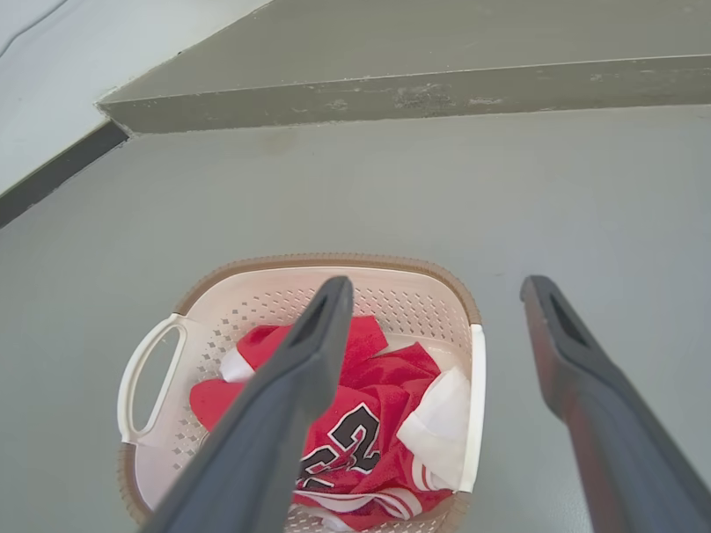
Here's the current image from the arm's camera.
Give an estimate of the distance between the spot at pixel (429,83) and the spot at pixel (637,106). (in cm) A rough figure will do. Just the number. 28
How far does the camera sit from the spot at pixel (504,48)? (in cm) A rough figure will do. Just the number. 56
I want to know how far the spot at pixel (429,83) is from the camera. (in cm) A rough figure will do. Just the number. 60
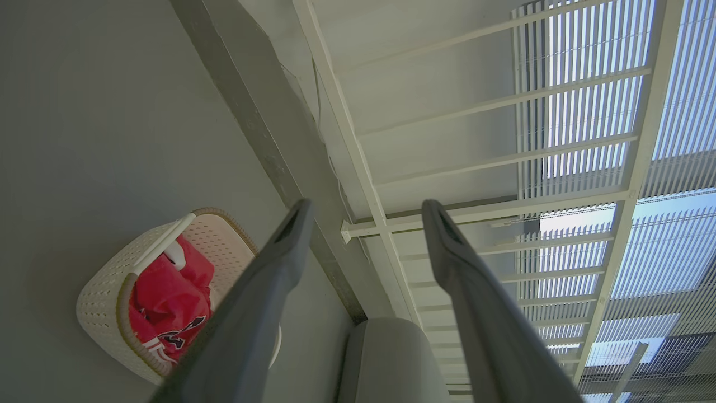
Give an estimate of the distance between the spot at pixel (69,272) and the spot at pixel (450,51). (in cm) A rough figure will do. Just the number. 107
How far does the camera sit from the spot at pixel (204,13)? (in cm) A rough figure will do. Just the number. 60
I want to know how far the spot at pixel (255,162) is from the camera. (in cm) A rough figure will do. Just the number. 80
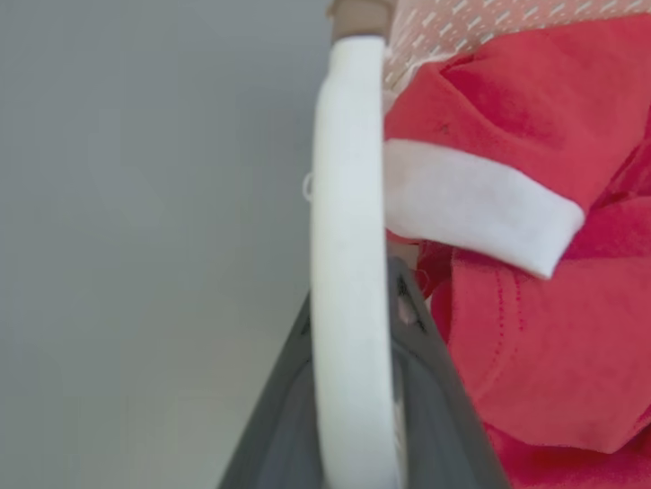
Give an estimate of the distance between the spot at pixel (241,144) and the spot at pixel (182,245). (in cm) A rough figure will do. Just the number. 6
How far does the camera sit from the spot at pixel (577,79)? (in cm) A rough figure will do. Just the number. 14
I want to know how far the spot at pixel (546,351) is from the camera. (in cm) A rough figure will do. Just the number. 11
